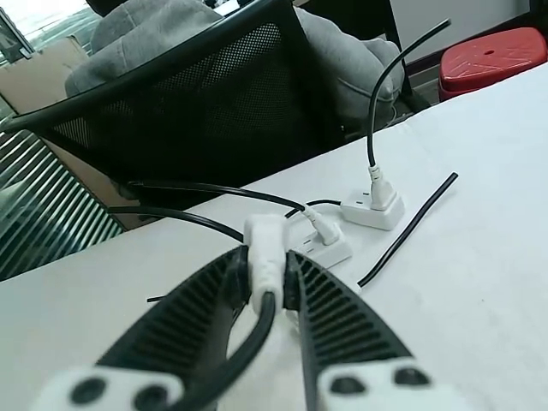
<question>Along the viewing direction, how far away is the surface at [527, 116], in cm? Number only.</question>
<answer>36.2</answer>
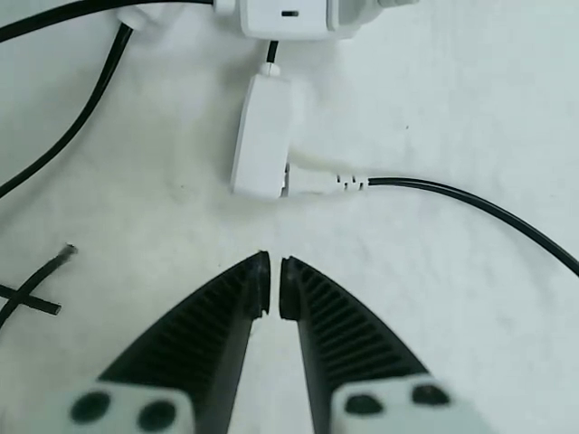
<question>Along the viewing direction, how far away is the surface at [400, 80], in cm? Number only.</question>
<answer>18.3</answer>
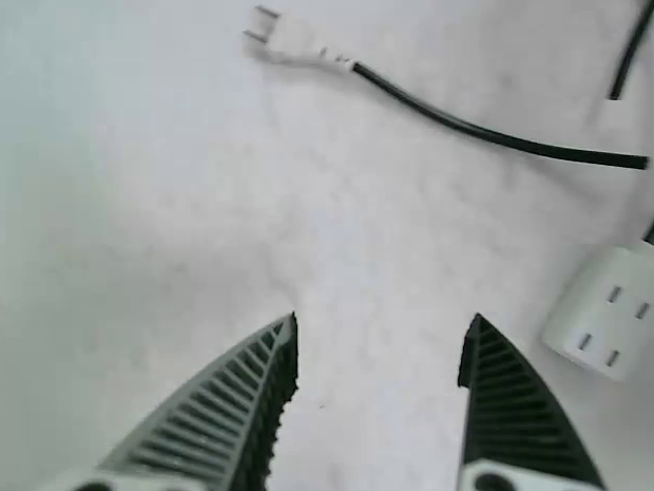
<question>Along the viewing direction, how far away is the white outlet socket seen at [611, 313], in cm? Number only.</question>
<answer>20.0</answer>
